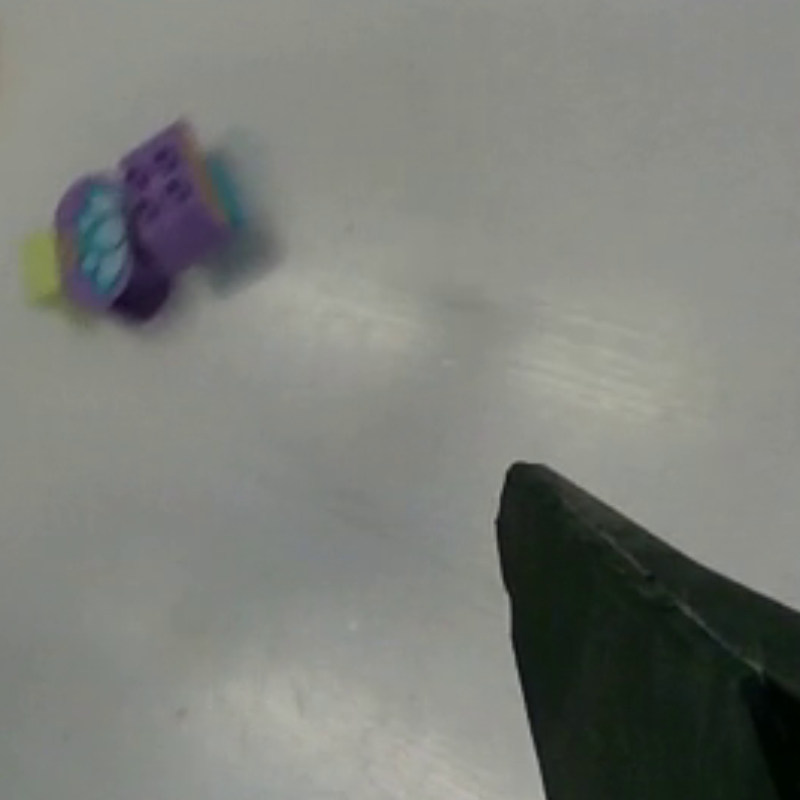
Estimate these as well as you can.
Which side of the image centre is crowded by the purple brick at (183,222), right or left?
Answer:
Left
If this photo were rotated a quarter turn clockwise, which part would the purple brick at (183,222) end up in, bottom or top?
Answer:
Top
